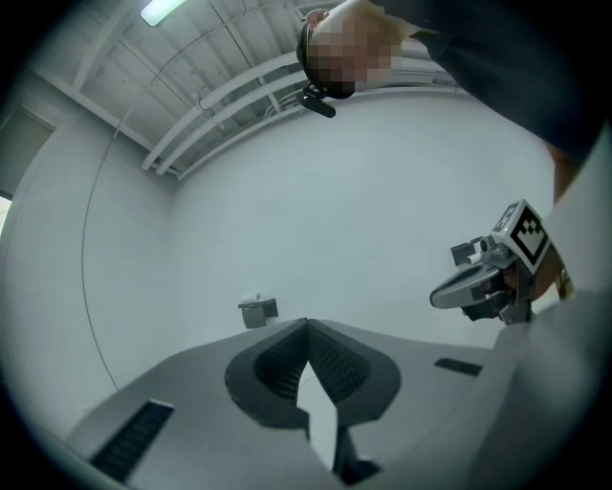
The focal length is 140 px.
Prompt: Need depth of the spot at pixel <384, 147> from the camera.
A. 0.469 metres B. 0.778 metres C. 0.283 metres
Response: B. 0.778 metres

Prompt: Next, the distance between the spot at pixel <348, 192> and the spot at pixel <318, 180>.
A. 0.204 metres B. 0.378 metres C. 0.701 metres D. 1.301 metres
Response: A. 0.204 metres

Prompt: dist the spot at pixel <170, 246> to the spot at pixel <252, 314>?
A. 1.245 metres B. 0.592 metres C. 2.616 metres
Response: A. 1.245 metres

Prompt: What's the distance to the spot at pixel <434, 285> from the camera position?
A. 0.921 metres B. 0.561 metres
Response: B. 0.561 metres

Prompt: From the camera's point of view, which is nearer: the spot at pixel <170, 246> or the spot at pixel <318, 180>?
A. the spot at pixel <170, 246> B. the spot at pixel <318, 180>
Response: B. the spot at pixel <318, 180>

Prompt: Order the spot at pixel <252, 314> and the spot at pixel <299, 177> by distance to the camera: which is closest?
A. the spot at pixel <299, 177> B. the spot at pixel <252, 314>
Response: B. the spot at pixel <252, 314>

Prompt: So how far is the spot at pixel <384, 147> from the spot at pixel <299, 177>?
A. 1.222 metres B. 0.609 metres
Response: B. 0.609 metres

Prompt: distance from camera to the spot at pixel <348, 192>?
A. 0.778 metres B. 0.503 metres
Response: A. 0.778 metres

